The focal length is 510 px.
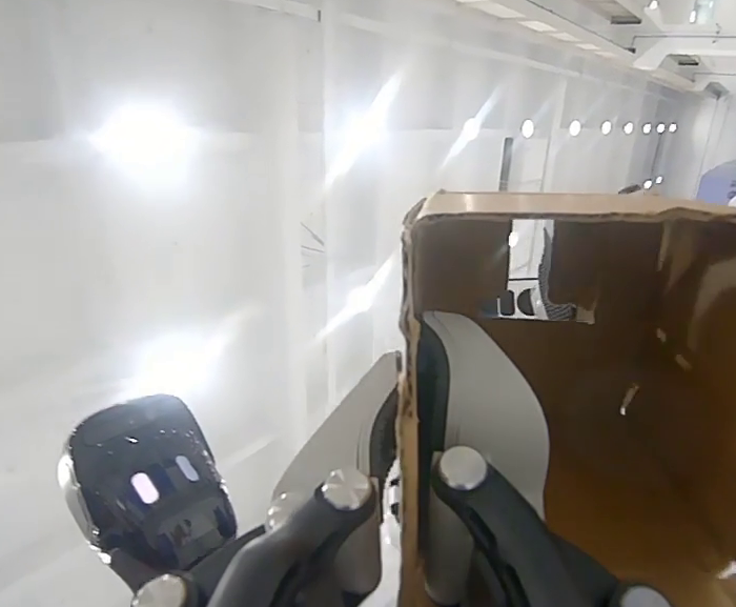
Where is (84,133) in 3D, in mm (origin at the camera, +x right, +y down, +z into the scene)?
(-1826, -1135, 3433)

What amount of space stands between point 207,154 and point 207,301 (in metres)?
1.141

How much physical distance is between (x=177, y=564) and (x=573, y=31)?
7199 millimetres

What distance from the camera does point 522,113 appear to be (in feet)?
20.980

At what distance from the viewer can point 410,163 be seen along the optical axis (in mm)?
5322

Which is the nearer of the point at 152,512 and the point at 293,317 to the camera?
the point at 152,512

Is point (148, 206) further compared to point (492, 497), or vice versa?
point (148, 206)

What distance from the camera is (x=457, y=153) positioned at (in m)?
5.743

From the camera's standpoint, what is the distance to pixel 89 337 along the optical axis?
3630 mm

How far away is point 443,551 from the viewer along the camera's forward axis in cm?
8.6

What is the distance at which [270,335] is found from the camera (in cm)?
458.1

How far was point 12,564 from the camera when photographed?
342.4 centimetres

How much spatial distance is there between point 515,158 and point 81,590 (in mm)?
6424

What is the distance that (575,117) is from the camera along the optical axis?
701.6 centimetres

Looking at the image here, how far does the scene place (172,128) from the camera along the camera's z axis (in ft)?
12.504

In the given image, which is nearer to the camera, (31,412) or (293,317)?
(31,412)

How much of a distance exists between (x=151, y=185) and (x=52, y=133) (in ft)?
2.286

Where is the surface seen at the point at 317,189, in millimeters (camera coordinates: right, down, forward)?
(-370, -1045, 4680)

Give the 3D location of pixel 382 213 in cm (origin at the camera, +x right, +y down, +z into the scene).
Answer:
(24.8, -93.2, 517.6)

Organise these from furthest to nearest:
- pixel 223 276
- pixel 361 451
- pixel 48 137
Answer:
pixel 223 276 > pixel 48 137 > pixel 361 451

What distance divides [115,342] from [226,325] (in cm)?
89.6

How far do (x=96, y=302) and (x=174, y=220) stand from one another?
83.1cm

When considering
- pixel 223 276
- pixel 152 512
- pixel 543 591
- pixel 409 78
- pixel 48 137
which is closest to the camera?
pixel 543 591
